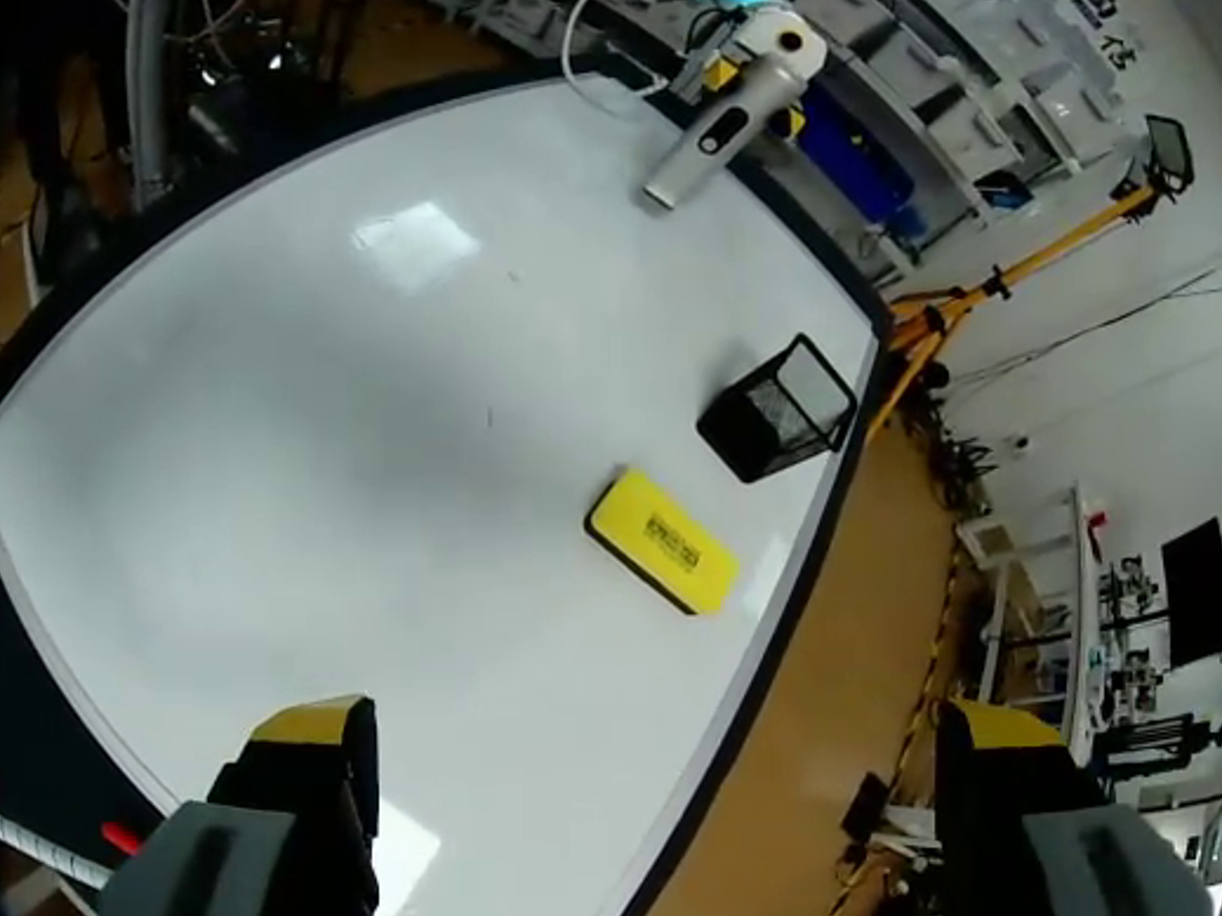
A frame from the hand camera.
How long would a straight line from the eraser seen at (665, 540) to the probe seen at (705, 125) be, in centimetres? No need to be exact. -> 35 cm.
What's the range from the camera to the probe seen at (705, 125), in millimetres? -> 339 mm.
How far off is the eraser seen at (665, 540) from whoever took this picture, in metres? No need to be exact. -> 0.34 m.
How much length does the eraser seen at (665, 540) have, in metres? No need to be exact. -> 0.12 m.
